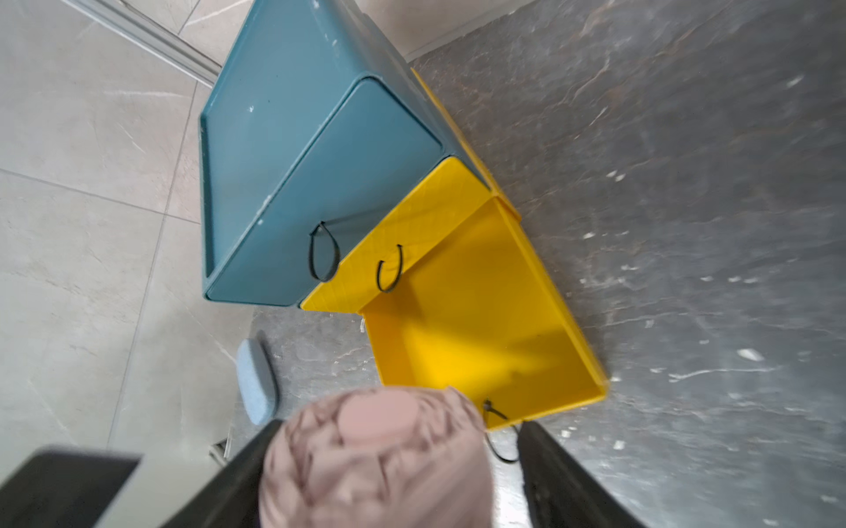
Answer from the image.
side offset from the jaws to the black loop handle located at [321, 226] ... left: 6 cm
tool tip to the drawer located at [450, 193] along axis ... 16 cm
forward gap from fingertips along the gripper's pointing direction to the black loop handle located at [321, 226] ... 12 cm
